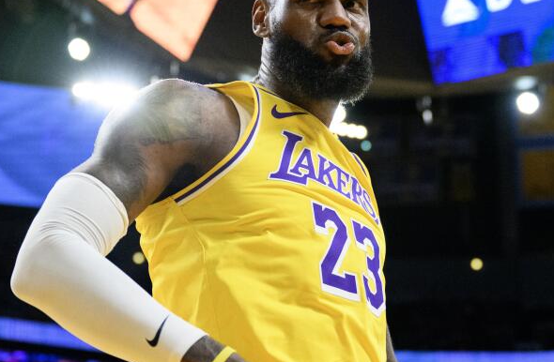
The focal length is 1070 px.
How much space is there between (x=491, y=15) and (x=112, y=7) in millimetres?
3510

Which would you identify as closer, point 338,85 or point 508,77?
point 338,85

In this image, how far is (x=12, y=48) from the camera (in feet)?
90.0

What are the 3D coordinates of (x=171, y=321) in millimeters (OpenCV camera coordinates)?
(-189, 251, 1914)

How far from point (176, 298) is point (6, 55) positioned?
2613cm

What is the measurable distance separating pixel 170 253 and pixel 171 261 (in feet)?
0.06

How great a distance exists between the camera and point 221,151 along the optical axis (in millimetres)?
2435

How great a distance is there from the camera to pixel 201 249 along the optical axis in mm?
2339

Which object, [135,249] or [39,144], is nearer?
[39,144]

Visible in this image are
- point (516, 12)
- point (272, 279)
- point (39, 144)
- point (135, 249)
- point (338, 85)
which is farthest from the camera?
point (135, 249)

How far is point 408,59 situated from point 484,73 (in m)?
0.76

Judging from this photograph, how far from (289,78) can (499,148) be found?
27713 millimetres

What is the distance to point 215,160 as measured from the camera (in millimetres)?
2419

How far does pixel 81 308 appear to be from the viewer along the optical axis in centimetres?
192

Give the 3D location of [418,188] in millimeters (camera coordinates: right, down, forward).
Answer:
(3509, 199, 26610)

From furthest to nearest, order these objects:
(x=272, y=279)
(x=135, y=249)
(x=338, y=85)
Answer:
1. (x=135, y=249)
2. (x=338, y=85)
3. (x=272, y=279)

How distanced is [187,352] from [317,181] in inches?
30.1

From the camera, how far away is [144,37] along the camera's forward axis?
33.4ft

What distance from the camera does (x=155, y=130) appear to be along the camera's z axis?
2.33 metres

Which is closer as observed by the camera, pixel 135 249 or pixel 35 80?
pixel 35 80

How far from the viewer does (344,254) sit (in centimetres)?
244

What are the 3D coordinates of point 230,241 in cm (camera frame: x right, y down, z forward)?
(-10, 13, 233)

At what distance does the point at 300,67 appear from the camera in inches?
108
